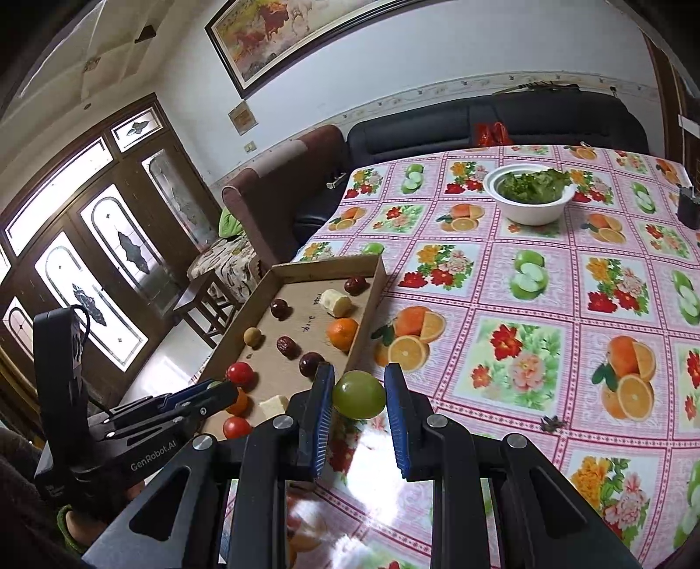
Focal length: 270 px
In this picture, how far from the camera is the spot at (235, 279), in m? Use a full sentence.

The spot at (235, 279) lies at roughly 1.86 metres from the camera.

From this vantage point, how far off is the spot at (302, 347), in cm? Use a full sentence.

The camera is separated from the spot at (302, 347) by 33 centimetres.

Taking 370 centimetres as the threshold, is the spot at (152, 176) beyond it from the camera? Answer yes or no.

no

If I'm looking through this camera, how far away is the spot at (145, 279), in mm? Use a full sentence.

The camera is separated from the spot at (145, 279) by 2298 millimetres.

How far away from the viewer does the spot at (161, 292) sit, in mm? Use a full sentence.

The spot at (161, 292) sits 2493 millimetres from the camera.

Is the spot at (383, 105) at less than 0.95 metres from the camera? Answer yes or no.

no

